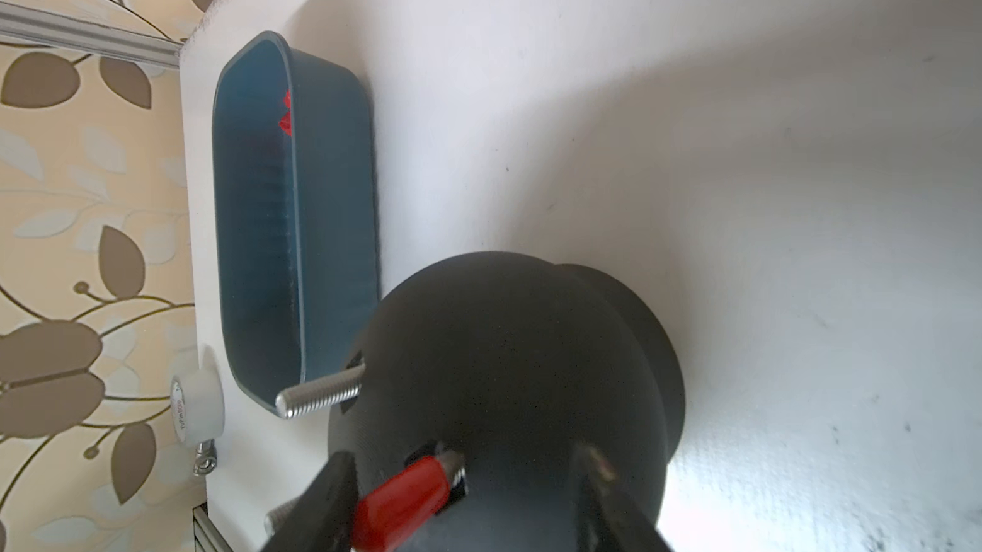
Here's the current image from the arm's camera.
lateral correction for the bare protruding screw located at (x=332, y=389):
40 mm to the left
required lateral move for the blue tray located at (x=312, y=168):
Left
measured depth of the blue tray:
274 mm
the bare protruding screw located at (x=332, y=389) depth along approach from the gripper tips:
34 mm
